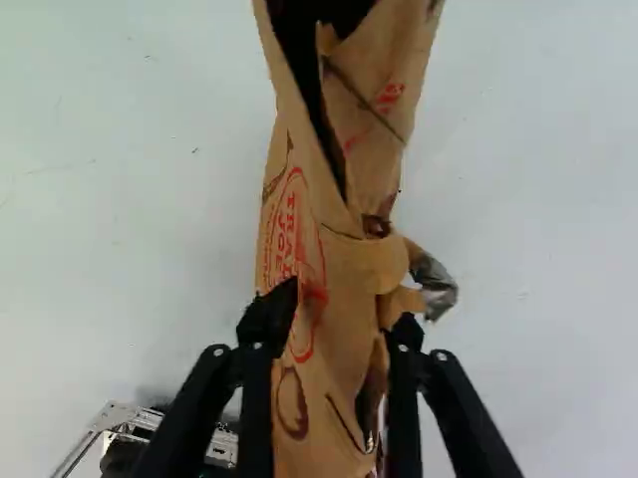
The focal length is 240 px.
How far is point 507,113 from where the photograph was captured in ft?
1.229

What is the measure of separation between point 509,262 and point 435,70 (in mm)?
362

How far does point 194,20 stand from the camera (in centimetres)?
33.7

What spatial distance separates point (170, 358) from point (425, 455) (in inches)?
25.85

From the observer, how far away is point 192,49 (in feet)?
1.142

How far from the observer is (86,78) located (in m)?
0.356

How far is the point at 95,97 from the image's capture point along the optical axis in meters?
0.364

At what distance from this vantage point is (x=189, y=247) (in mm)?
437

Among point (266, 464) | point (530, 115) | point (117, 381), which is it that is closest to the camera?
point (266, 464)

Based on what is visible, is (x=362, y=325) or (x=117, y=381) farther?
(x=117, y=381)

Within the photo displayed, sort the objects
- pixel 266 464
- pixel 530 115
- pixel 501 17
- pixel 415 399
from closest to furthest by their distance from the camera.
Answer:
pixel 266 464
pixel 415 399
pixel 501 17
pixel 530 115

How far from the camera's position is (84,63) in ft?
1.148

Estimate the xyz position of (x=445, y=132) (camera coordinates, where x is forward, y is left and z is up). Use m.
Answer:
(0.383, -0.190, 0.186)

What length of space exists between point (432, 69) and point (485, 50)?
0.084 metres

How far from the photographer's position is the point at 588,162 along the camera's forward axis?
399 mm

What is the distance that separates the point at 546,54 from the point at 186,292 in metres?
0.728

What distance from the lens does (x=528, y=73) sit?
0.358m

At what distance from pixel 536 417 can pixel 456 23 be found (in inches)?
33.84

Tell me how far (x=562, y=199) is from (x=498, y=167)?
5.54 inches

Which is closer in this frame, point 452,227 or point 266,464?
point 266,464

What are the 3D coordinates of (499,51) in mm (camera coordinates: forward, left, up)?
(349, -259, 296)

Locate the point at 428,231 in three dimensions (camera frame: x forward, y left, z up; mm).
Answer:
(432, -182, 30)

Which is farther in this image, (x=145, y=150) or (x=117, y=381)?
(x=117, y=381)
